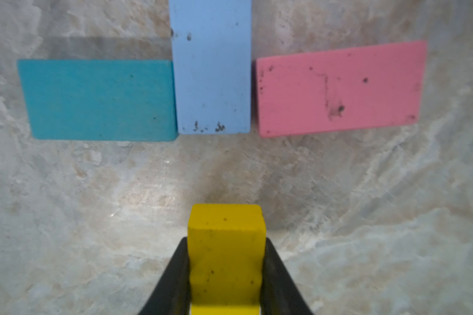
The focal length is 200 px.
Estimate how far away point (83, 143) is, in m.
0.10
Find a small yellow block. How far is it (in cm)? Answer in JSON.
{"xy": [226, 224], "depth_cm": 7.8}
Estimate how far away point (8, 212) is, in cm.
10.8
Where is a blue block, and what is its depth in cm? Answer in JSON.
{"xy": [211, 45], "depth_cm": 7.5}
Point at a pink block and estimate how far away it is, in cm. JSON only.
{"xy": [340, 89], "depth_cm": 7.7}
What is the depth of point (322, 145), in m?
0.10
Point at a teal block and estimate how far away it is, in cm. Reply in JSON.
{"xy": [97, 100], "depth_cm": 7.9}
